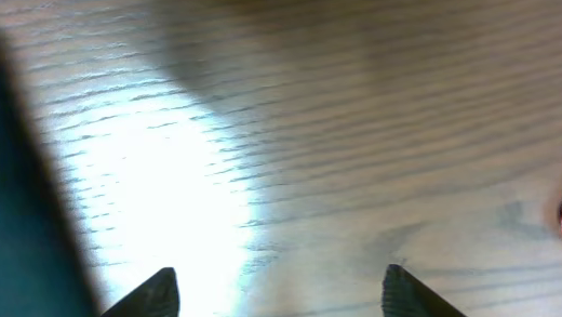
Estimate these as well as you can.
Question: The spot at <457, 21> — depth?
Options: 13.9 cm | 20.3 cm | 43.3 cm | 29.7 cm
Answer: 13.9 cm

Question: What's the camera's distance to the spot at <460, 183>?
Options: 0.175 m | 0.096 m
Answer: 0.175 m

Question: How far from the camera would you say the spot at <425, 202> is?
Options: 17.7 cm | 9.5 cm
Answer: 17.7 cm

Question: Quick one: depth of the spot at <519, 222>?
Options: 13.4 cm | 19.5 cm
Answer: 19.5 cm

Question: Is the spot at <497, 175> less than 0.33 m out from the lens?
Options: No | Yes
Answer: Yes

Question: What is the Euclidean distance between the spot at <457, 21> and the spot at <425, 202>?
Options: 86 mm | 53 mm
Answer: 86 mm

